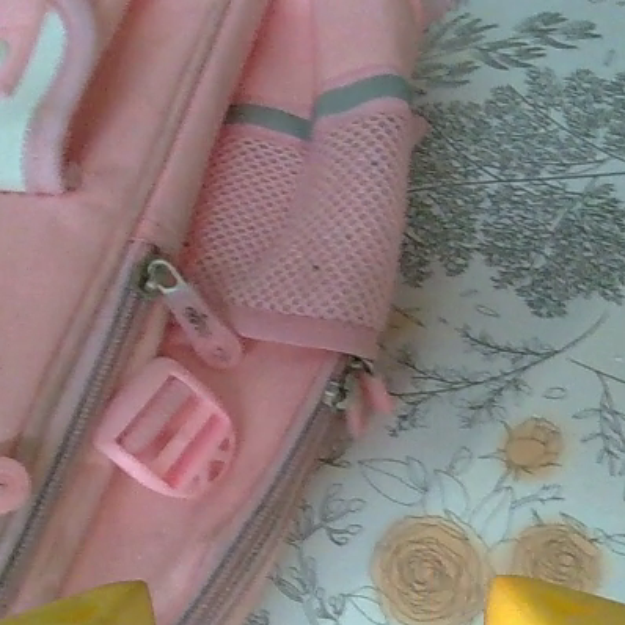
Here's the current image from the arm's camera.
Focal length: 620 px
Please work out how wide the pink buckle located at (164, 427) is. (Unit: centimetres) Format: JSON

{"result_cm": 3.8}

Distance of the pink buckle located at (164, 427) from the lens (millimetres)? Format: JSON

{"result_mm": 177}

